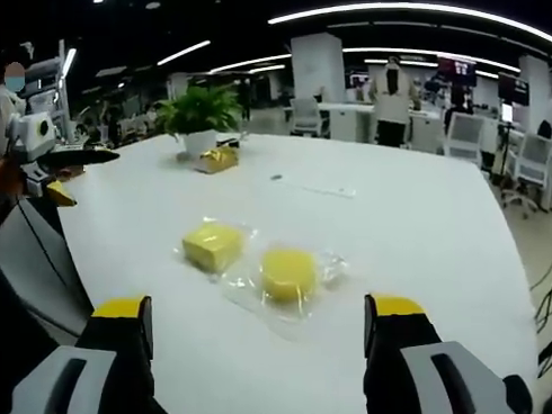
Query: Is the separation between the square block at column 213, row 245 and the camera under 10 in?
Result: No
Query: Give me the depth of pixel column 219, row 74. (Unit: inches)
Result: 205.4
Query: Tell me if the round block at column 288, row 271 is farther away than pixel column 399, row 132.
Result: No
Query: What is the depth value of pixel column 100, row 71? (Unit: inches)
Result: 147.5
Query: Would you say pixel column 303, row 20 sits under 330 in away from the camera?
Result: Yes
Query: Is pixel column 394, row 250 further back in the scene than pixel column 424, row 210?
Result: No
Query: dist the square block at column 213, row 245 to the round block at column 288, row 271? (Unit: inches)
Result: 5.4
